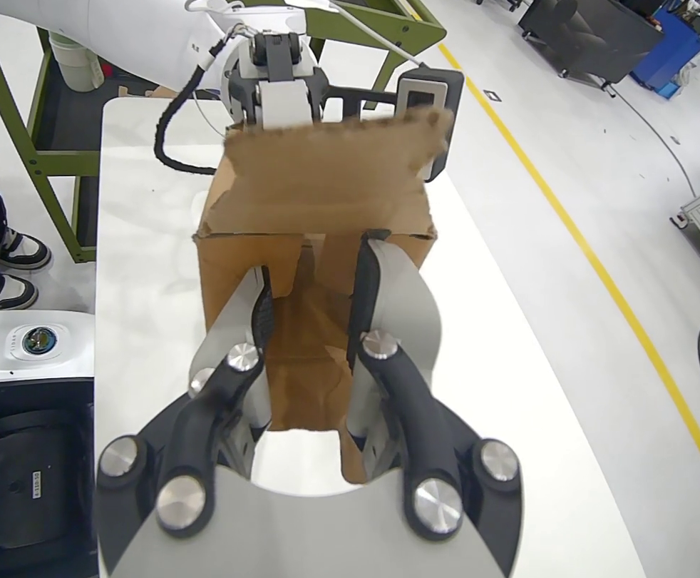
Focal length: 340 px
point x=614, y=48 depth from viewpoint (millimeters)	3058
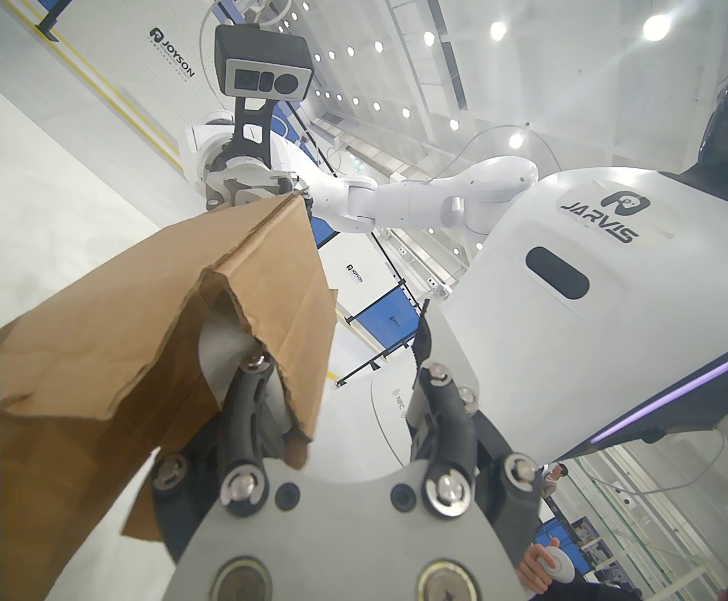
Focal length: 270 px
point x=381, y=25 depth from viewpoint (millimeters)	4579
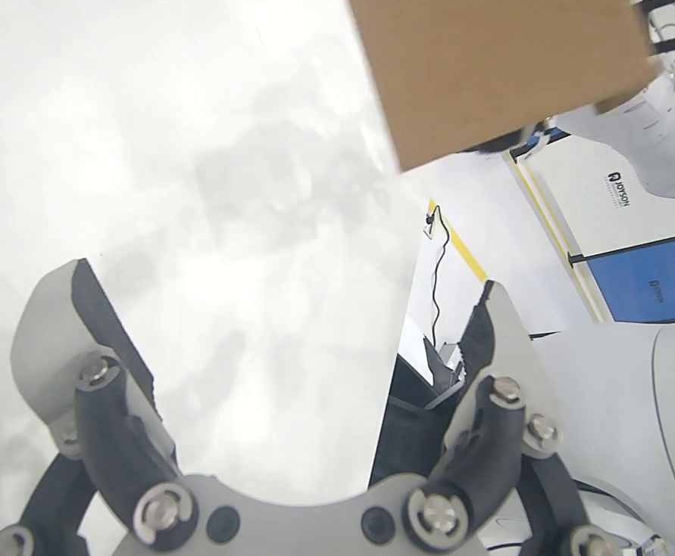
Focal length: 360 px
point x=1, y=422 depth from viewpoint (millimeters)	142
